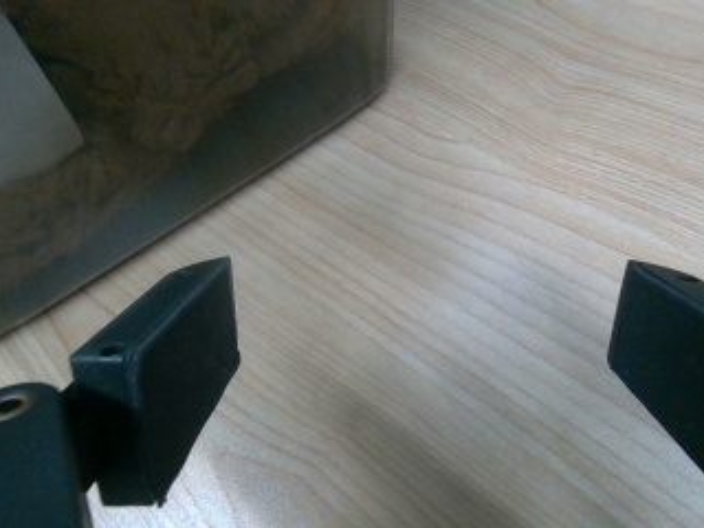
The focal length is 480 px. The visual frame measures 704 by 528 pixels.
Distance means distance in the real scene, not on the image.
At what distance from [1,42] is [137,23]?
0.099ft

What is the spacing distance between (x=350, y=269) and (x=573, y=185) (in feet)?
0.264

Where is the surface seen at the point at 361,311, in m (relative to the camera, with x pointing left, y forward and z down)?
(-0.003, 0.148, 0.015)

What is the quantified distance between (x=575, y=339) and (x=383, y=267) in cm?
6.1

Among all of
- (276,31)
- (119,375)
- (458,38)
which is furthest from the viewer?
(458,38)

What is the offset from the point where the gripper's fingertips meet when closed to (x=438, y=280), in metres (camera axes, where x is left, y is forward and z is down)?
(-0.013, 0.037, -0.001)

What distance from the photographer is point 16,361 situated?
0.517ft

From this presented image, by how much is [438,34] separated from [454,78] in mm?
30

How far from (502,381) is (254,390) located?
0.071m

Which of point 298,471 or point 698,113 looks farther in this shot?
point 698,113

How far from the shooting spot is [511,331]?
0.137 m

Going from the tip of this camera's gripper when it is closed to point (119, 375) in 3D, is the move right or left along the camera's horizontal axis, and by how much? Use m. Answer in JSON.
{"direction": "left", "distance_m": 0.045}

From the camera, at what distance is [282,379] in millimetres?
141

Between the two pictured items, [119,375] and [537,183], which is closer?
[119,375]

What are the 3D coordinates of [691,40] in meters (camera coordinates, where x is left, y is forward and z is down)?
(-0.137, 0.184, -0.090)

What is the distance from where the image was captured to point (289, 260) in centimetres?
16.1

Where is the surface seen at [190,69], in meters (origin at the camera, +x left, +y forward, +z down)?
(0.047, 0.140, -0.056)

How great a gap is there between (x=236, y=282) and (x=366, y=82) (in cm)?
9.2

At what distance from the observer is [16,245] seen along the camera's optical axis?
141mm

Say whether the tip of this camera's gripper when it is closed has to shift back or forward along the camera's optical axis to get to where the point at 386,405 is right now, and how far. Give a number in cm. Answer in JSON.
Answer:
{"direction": "forward", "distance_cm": 2.1}

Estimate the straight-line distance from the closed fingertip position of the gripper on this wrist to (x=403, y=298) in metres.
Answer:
0.037

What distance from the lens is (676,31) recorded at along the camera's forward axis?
0.188 meters

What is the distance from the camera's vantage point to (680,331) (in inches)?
3.00

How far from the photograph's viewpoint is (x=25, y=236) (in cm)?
14.1

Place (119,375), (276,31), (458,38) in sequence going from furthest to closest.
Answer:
(458,38)
(276,31)
(119,375)

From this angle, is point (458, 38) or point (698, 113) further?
point (458, 38)

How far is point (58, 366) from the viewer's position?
155mm
